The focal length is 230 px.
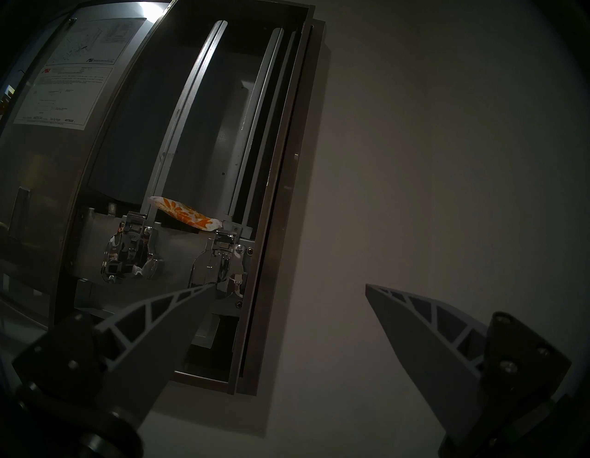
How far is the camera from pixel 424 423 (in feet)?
1.011

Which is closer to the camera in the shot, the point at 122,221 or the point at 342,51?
the point at 122,221

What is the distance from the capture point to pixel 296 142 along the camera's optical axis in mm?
355

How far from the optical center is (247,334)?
0.954 ft

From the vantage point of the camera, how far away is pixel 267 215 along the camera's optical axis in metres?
0.293

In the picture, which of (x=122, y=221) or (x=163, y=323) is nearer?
(x=163, y=323)

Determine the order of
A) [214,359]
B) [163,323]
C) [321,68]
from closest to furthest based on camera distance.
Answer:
[163,323] < [214,359] < [321,68]

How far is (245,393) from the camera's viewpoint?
0.294 m

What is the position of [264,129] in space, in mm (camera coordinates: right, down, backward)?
(-41, -151, -341)

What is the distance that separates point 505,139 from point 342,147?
25.2 centimetres

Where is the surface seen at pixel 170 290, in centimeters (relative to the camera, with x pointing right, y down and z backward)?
(-15.7, 8.3, -27.8)

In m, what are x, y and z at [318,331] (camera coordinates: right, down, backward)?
(0.041, 0.157, -0.328)

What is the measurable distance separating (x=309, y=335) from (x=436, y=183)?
348 millimetres

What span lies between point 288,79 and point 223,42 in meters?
0.196

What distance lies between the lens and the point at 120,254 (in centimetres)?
26.5

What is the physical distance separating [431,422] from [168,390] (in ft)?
1.443

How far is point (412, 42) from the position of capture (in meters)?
0.453

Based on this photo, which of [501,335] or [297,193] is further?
[297,193]

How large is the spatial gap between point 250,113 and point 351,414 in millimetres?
501

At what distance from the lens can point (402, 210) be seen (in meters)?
0.372

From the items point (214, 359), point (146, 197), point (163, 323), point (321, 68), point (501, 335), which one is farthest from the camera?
point (321, 68)

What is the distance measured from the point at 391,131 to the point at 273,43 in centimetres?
27.3

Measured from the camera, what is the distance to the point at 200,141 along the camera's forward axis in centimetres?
36.7
